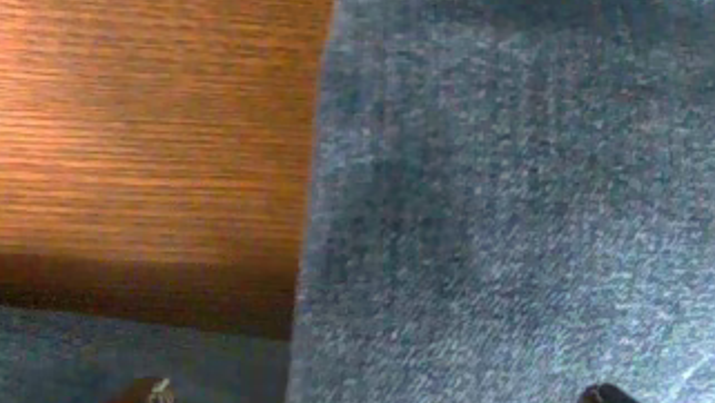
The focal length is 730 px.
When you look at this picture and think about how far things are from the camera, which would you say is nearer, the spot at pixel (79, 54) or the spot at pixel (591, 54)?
the spot at pixel (591, 54)

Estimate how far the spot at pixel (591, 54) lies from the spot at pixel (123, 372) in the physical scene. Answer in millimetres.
127 mm

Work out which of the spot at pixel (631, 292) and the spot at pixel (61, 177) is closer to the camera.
the spot at pixel (631, 292)

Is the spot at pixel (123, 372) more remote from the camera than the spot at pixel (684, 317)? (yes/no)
yes

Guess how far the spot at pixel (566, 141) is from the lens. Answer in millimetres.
132 mm

